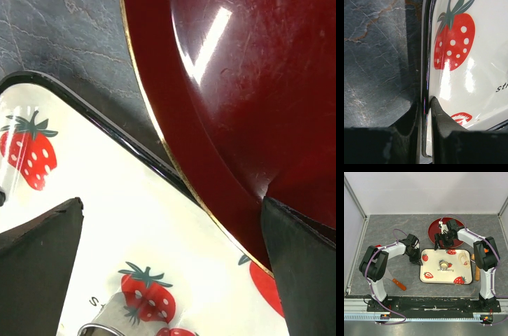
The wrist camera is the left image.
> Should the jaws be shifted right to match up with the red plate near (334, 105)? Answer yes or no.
Yes
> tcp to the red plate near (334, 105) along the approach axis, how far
2 centimetres
